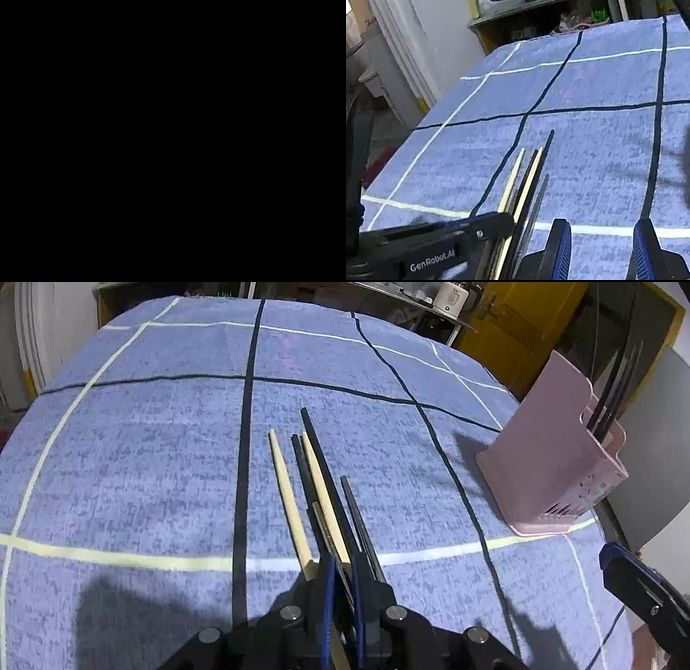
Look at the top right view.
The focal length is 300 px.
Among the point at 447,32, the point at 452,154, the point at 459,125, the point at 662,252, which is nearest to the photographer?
the point at 662,252

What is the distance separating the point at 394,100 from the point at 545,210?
2.111m

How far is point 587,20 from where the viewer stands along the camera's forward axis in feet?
3.994

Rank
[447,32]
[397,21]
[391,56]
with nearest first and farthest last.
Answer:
1. [397,21]
2. [447,32]
3. [391,56]

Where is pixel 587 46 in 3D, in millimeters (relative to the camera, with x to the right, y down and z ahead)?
(116, -166, 507)

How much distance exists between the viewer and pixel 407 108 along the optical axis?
2.038 meters

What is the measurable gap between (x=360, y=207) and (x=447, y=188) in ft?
0.628

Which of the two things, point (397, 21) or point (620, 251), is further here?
point (397, 21)

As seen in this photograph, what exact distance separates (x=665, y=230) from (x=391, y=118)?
2923 mm

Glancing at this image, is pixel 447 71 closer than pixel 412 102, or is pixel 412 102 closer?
pixel 447 71

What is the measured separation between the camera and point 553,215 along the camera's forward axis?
244 millimetres

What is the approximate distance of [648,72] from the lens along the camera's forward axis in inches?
13.97

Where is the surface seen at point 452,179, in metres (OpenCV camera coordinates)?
(-0.077, 0.044, 0.349)

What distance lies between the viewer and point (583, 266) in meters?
0.195

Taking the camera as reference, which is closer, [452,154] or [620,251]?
[620,251]

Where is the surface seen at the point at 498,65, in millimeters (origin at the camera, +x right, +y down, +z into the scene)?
(-43, -147, 596)

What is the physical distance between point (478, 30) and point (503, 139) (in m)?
1.233

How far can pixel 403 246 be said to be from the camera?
0.159 metres

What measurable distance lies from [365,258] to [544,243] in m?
0.136

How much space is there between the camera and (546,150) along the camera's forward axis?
316 millimetres

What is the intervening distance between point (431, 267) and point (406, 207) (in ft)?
0.682

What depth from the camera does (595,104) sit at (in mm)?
342

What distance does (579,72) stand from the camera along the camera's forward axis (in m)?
0.432
